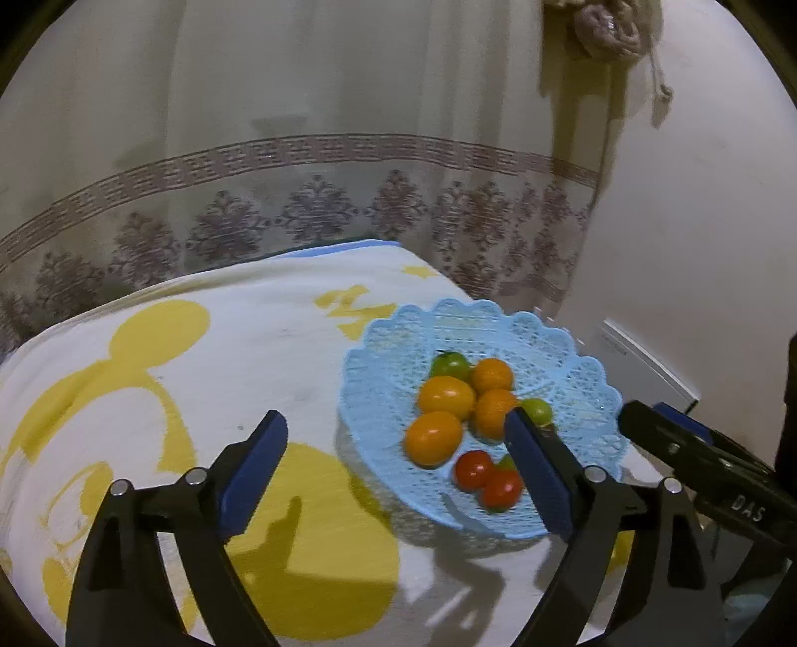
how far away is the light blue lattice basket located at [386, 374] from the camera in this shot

24.3 centimetres

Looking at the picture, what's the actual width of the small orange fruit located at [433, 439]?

4.2 centimetres

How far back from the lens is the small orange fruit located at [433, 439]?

18.9 centimetres

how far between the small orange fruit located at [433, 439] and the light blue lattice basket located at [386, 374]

7.2 centimetres

